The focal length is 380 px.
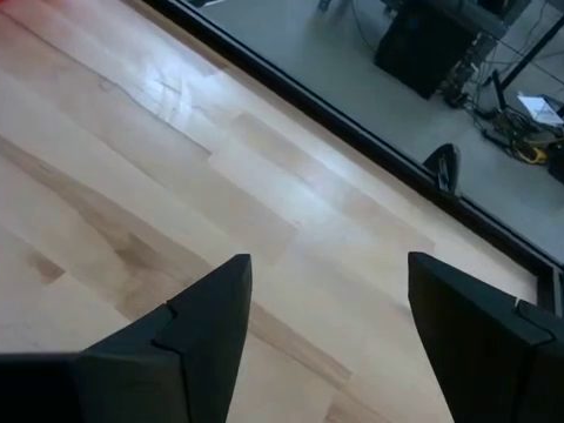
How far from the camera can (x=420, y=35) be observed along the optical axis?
2365mm

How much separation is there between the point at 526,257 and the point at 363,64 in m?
2.397

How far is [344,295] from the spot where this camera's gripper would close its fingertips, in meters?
0.184

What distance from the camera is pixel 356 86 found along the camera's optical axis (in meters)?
2.311

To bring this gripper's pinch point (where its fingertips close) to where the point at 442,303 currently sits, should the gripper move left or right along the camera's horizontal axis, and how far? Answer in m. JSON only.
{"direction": "right", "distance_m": 0.019}

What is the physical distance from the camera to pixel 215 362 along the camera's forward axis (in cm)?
7.6

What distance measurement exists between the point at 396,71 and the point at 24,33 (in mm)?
2587

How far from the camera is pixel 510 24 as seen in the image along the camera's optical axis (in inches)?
96.60

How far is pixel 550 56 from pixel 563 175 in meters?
1.818

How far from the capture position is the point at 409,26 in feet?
7.811

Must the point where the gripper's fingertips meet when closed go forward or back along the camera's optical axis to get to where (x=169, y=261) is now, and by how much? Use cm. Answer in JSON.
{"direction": "forward", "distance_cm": 14.3}

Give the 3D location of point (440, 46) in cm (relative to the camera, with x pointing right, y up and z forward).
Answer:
(99.4, 103.8, 233.9)

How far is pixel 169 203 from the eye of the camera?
280mm

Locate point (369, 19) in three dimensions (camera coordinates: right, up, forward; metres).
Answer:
(0.708, 1.552, 3.036)

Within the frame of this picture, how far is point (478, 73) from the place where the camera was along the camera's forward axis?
2.903m

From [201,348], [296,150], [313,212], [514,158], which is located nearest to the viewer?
[201,348]

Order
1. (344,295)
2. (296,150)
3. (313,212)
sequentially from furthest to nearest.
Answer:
(296,150) > (313,212) > (344,295)

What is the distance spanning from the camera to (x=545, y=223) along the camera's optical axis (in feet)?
7.130

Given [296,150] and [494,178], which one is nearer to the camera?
[296,150]

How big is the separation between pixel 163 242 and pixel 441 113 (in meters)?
2.641

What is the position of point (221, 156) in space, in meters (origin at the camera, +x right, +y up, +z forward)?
(-0.051, 0.046, 0.326)

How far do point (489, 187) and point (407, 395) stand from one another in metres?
2.255

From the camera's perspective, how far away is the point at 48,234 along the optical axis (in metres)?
0.235

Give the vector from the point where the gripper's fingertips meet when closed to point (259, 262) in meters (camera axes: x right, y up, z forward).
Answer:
(-0.032, -0.019, 0.167)

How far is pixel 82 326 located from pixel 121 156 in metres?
0.129

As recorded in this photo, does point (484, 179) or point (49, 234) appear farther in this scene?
point (484, 179)

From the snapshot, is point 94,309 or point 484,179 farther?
point 484,179
